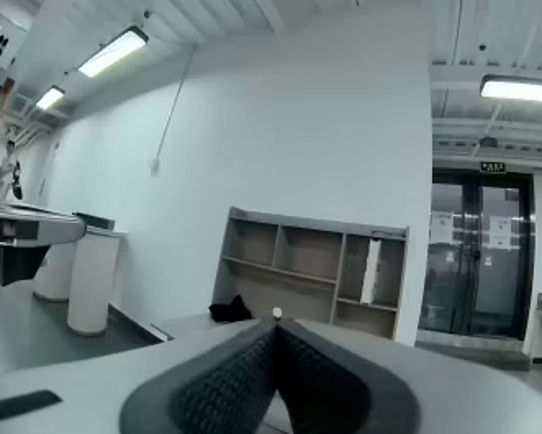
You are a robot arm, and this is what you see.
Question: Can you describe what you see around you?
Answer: I'm looking across a pale tabletop in an indoor room with tall white walls and bright strip lights on the ceiling. A grey shelf unit with open compartments stands by the wall, with a dark crumpled item near it. There are dark-framed glass doors on the right and white rounded pillar-like shapes on the left.

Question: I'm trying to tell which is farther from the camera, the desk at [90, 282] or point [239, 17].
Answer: Point [239, 17].

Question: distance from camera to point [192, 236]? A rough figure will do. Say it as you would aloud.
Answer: Five feet.

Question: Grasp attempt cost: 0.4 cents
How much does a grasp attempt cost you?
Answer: 0.4 cents

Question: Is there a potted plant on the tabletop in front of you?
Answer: No, there isn't.

